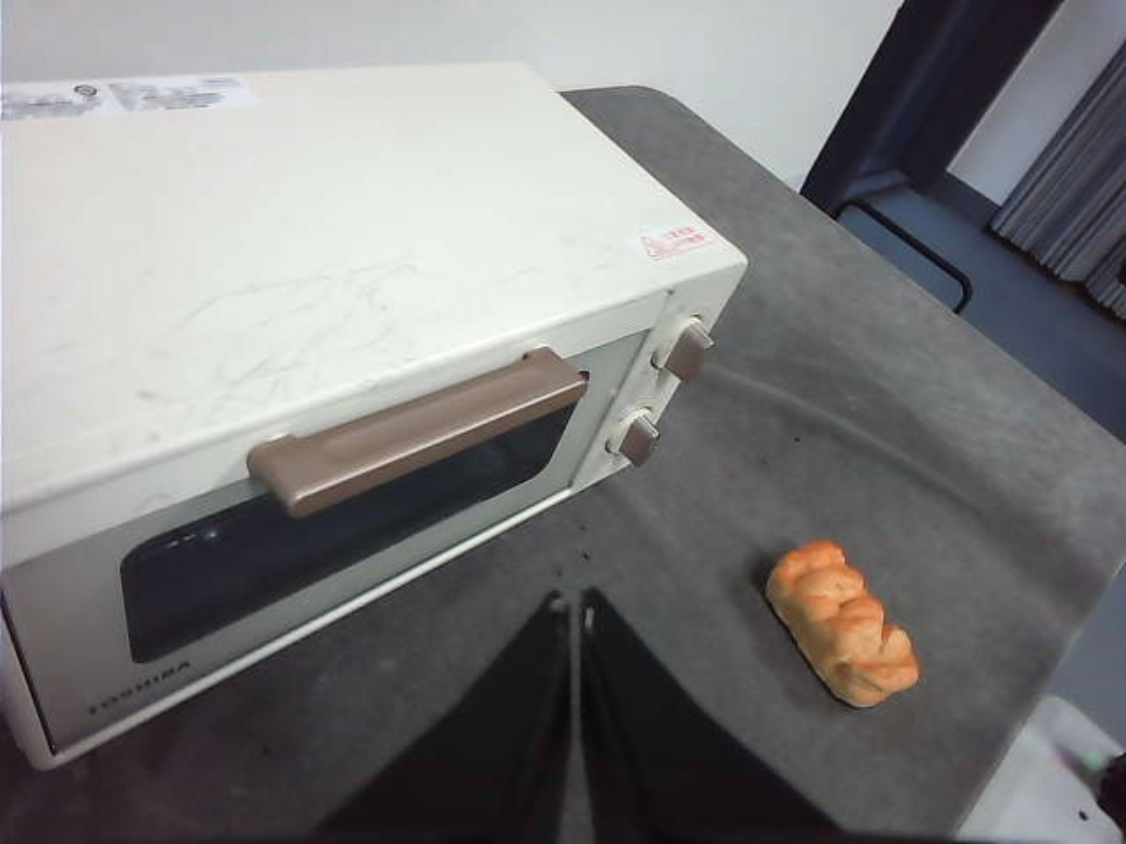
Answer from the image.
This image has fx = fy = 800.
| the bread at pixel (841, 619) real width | 60 mm |
